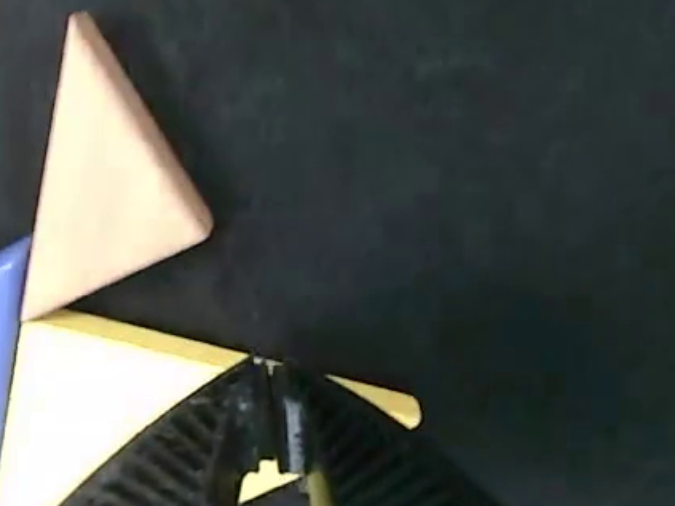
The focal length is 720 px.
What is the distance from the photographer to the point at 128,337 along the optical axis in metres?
0.121

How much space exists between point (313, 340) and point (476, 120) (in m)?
0.047

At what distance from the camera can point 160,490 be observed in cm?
9.5

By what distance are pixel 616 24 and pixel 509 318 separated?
0.049 meters

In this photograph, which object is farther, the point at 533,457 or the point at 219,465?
the point at 533,457

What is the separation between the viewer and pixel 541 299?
125 mm

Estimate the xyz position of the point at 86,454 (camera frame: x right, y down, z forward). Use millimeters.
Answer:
(-44, 35, 125)

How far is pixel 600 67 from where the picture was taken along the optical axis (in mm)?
110

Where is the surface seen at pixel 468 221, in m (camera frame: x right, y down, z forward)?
(0.021, -0.005, 0.119)

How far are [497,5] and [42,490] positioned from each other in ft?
0.365

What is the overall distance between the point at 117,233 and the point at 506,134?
6.2cm

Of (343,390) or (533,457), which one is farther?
(533,457)

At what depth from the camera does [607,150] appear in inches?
4.52

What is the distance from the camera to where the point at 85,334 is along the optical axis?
117mm

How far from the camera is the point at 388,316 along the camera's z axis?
12.6cm

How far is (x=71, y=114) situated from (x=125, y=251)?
2.2 centimetres

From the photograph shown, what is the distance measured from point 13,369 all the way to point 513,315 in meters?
0.085

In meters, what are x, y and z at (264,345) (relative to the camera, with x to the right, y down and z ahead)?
(-0.013, 0.017, 0.128)

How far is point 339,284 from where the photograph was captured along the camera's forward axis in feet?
0.407

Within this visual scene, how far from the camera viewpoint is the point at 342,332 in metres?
0.128
